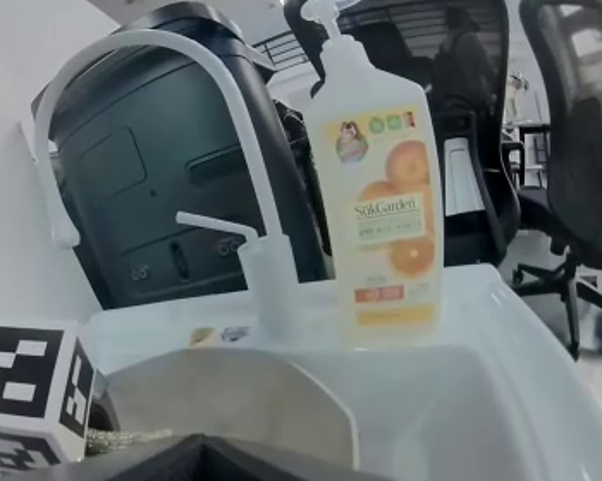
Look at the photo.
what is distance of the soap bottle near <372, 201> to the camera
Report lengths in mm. 220 mm
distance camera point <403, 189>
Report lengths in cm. 21.5 cm
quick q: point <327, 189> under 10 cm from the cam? no
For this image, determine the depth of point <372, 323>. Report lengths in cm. 24.7 cm
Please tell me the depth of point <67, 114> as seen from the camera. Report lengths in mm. 435 mm
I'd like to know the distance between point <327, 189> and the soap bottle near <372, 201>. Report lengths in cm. 3.6 cm
